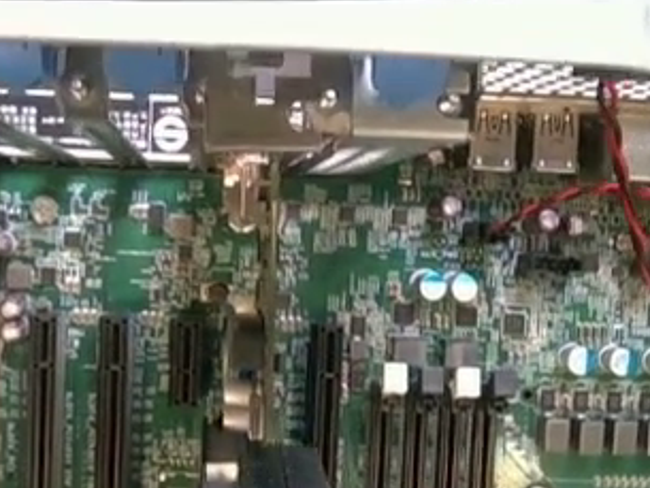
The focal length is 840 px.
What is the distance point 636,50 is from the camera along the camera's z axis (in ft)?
0.34

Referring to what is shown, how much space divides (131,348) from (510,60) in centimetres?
16.6

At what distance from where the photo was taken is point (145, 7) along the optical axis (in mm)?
93

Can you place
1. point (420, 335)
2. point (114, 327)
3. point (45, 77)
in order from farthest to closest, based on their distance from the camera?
point (420, 335)
point (114, 327)
point (45, 77)

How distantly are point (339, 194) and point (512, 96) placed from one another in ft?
0.19

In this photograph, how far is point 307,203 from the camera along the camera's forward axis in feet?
0.82

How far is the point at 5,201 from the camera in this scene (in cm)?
23.8

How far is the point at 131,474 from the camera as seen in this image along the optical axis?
244 millimetres

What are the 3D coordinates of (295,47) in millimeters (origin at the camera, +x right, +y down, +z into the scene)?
(-4, -23, 98)

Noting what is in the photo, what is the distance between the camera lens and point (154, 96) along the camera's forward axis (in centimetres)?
13.3

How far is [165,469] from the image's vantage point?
245 millimetres

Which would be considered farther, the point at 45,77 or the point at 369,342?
the point at 369,342

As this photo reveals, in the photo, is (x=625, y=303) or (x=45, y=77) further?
(x=625, y=303)

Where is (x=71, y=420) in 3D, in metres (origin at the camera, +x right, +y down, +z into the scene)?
(-0.075, 0.052, 0.240)

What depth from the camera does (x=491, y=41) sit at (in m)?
0.10

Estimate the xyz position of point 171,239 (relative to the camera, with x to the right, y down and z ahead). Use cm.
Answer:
(-4.6, -0.1, 24.5)

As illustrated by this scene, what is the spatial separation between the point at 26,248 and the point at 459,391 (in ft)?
0.43

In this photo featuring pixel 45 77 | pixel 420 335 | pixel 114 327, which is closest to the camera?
pixel 45 77

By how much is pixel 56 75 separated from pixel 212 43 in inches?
1.79

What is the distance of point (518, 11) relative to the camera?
10.1 cm

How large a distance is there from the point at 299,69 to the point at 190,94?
18 mm

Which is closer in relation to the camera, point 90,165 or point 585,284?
point 90,165

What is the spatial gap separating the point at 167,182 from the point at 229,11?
155 mm
